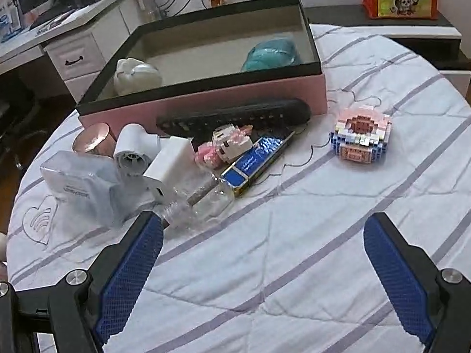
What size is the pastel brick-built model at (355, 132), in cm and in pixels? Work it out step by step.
Real size: about 4.7 cm
Edges: (334, 127), (388, 140)
Size in the image = sqrt((388 - 334)^2 + (140 - 127)^2) = 56 px
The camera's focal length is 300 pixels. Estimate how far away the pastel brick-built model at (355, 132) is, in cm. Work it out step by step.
Distance from the camera = focal length * real size / size in the image = 300 * 4.7 / 56 = 25.2 cm
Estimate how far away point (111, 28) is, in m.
1.124
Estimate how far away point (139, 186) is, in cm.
26.7
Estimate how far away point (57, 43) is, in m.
1.018
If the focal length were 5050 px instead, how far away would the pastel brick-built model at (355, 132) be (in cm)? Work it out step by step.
Distance from the camera = focal length * real size / size in the image = 5050 * 4.7 / 56 = 423.8 cm
